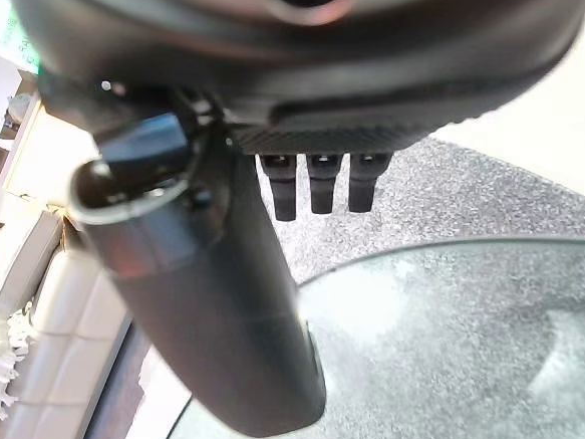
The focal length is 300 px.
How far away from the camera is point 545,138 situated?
377 millimetres

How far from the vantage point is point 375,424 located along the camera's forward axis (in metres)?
0.385

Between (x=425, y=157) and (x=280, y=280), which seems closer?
(x=280, y=280)

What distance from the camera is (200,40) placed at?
0.045m

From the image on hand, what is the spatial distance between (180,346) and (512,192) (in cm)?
42.7

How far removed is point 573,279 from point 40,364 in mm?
1233

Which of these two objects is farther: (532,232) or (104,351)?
(104,351)

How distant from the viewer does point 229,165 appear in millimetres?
62

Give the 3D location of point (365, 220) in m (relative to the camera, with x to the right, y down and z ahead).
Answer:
(0.125, 0.002, 0.516)

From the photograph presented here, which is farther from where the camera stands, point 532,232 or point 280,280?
point 532,232

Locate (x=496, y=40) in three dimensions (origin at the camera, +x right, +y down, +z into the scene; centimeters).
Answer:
(3.2, -2.8, 4.9)

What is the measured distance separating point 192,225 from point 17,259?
121.6cm

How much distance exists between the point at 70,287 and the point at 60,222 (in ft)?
0.805

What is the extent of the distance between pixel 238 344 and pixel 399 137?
0.060m

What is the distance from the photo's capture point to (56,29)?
0.138ft

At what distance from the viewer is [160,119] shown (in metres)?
0.053

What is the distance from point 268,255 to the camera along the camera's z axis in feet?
0.238

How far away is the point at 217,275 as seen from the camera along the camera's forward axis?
0.202 feet

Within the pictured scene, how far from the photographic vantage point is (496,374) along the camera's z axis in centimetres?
31.8

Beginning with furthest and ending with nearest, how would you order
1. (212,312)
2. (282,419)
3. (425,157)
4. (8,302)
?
(8,302)
(425,157)
(282,419)
(212,312)

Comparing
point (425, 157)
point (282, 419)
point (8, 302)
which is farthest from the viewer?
point (8, 302)

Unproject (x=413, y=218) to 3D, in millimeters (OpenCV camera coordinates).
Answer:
(181, -1, 453)

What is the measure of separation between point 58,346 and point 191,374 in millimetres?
1143
